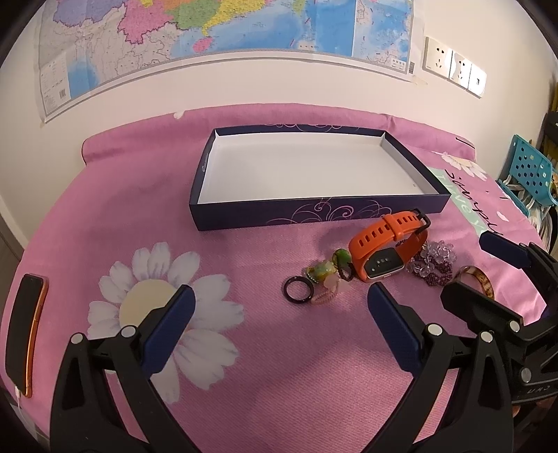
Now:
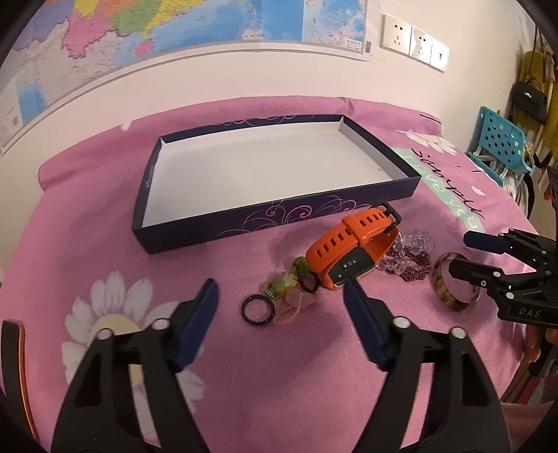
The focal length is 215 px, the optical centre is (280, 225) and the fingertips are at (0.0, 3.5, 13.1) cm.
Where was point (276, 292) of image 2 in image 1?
[317, 276]
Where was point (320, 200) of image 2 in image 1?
[362, 203]
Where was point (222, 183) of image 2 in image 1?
[272, 178]
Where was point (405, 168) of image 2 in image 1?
[437, 186]
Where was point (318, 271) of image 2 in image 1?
[357, 259]
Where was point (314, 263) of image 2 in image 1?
[355, 251]
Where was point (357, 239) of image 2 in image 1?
[394, 233]
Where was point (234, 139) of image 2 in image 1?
[284, 141]
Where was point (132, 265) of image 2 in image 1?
[180, 238]
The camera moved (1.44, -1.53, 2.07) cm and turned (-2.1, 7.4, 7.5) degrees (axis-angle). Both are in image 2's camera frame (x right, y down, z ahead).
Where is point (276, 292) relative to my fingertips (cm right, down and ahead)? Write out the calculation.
Match in image 1: (317, 276)
Lens distortion: small
Without the rotation = (317, 276) rotated by (2.1, -7.4, -7.5) degrees = (294, 264)
Shift in y = 264 − 292 = -28 px
Pixels from centre = 264 − 225 = 39 px
Depth = (focal length × move down − pixels from centre × move ahead) ÷ shift = (215 × (-1.53) − 39 × 2.07) ÷ (-28) = (-328.95 − 80.73) ÷ (-28) = -409.68 ÷ (-28) = 14.6 cm
Right of the camera ≈ -0.3 cm
Down from the camera ≈ 4.7 cm
From the fingertips = (right, down, depth) − fingertips = (-0.3, 4.7, 14.6) − (0.0, 3.5, 13.1) = (-0.3, 1.2, 1.5) cm
Between the fingers? maybe
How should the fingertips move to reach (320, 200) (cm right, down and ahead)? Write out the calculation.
Match in image 1: (362, 203)
Lens distortion: too large to triangulate
Depth ≈ 18.0 cm
Right of the camera = (x − centre x) × depth ÷ focal length = (320 − 280) × 18.0 ÷ 215 = 3.3 cm
Down from the camera = (y − centre y) × depth ÷ focal length = (200 − 225) × 18.0 ÷ 215 = -2.1 cm
From the fingertips = (right, down, depth) − fingertips = (3.3, -2.1, 18.0) − (0.0, 3.5, 13.1) = (3.3, -5.6, 4.9) cm
Between the fingers? no
